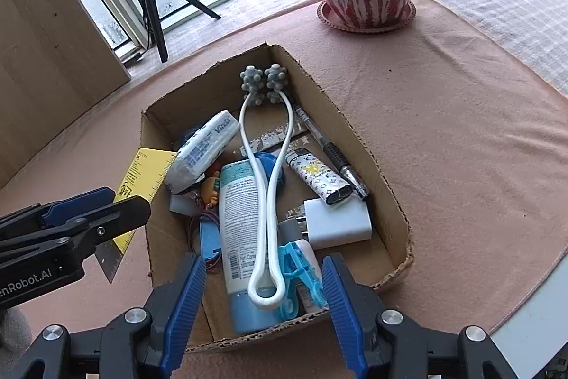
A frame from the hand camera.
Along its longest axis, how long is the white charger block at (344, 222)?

4.6 cm

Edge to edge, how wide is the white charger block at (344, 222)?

2.9 cm

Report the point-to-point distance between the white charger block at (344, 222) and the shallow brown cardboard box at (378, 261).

4.1 cm

